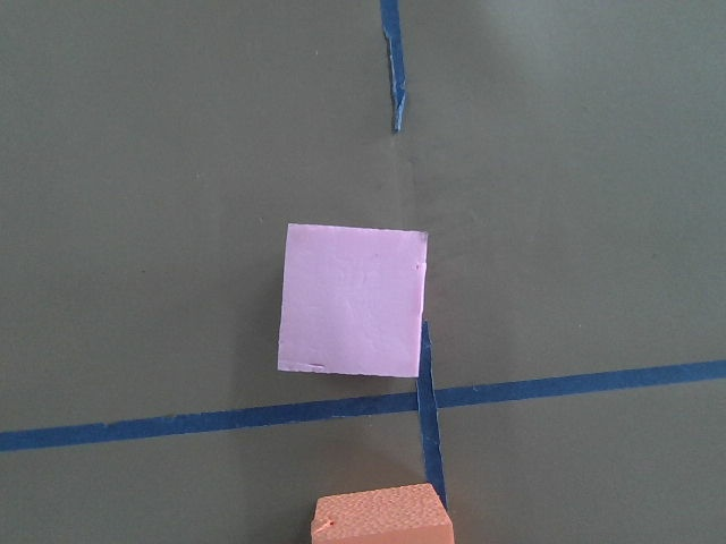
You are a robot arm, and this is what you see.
Depth reading at the spot at x=268, y=341? -> about 28 centimeters
Would the spot at x=565, y=203 be more than 10 centimeters from the camera in this shot? -> yes
Depth ordering question: the spot at x=406, y=264 in front of the spot at x=196, y=54 relative to the camera? -> yes
Find the distance between the spot at x=286, y=362 and the camera. -> about 22 centimeters
the depth at the spot at x=454, y=498? -> about 27 centimeters
Can you tell how far the spot at x=619, y=217 is from the camera? -> about 29 centimeters
What distance separates the spot at x=565, y=203 from the spot at x=406, y=264? -> about 12 centimeters
